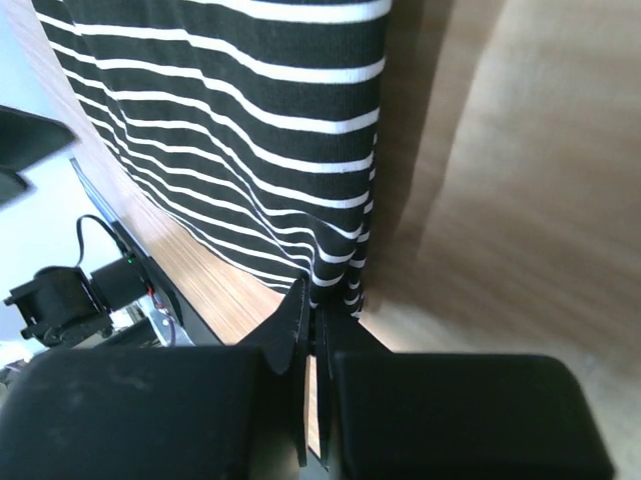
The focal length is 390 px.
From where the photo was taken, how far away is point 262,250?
159mm

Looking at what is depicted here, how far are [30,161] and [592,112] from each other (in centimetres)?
27.3

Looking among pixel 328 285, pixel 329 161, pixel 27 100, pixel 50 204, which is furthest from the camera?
pixel 50 204

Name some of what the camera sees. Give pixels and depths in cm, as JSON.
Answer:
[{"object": "cloth", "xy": [231, 120], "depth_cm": 11.8}]

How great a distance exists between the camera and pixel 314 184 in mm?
97

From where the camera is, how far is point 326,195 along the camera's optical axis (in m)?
0.10

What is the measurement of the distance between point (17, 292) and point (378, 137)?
1.719 feet

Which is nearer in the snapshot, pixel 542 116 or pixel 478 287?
pixel 542 116

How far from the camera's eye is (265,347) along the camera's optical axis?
8.2 centimetres

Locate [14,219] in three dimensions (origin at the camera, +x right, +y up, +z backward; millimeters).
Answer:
(-553, 36, -698)

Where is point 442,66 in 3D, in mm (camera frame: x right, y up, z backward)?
(24, 34, -77)

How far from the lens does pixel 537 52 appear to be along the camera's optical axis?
0.06 metres

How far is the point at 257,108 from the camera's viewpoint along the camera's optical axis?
0.10 m

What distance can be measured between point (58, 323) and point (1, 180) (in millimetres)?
340

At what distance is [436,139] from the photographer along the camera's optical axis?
0.284 feet

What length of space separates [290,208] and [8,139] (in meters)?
0.21

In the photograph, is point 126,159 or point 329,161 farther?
point 126,159

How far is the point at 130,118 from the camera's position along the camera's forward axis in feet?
0.56
